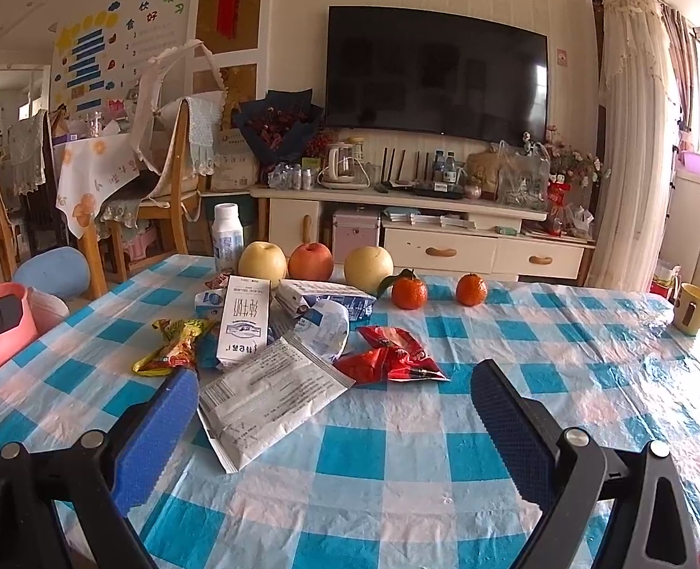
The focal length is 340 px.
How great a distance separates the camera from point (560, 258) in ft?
4.976

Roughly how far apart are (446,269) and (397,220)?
0.335 metres

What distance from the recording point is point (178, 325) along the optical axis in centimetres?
35.4

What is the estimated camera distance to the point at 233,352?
33.1cm

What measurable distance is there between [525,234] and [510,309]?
1.194 metres

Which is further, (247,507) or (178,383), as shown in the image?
(247,507)

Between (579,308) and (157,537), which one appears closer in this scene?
(157,537)

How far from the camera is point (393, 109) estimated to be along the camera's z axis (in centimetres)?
156.2

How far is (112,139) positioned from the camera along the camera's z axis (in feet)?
3.769

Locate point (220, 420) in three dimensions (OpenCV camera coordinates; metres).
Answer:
(-0.109, 0.117, 0.258)

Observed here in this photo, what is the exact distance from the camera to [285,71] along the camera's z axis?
1.543 m

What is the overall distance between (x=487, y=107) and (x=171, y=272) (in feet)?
5.491

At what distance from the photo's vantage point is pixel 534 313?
506 mm

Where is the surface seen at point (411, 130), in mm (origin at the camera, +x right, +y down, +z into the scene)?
(327, -789, 1601)

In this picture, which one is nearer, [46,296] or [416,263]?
[46,296]

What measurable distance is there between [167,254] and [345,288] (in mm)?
1792

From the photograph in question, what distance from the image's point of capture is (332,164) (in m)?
1.465
